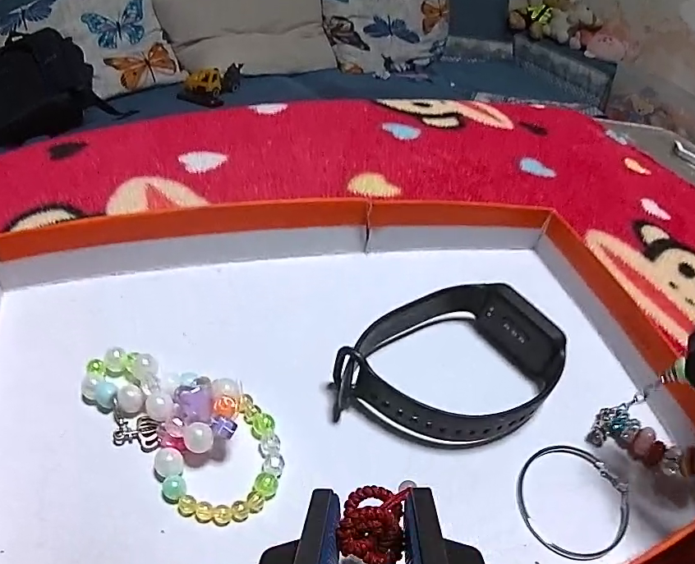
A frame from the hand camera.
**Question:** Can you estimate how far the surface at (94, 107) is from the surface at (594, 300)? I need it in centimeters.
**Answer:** The distance is about 132.2 centimeters.

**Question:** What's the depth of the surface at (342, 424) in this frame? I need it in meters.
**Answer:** The depth is 0.175 meters.

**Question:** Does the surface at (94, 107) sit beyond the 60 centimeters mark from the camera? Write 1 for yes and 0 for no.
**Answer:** 1

